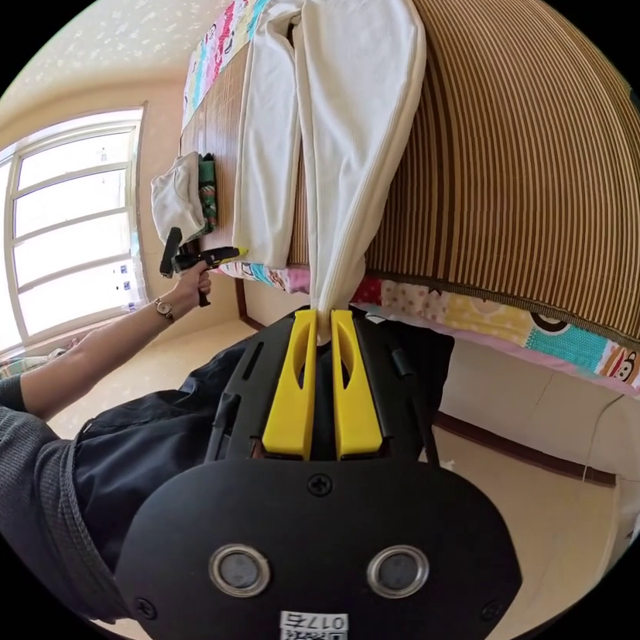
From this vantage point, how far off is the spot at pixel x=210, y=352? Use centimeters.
The spot at pixel x=210, y=352 lies at roughly 149.6 cm from the camera.
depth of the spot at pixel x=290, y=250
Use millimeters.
The spot at pixel x=290, y=250 is at a depth of 412 mm.
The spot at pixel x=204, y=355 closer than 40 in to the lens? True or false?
false
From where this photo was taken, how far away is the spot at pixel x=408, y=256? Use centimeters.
Seen from the camera, the spot at pixel x=408, y=256 lies at a depth of 25.6 cm.
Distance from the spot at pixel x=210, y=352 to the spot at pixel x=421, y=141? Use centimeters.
distance from the spot at pixel x=421, y=141 to the spot at pixel x=210, y=352 is roughly 167.4 cm
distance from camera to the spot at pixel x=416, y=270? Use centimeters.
Looking through the camera, the spot at pixel x=416, y=270 is about 25.5 cm away.
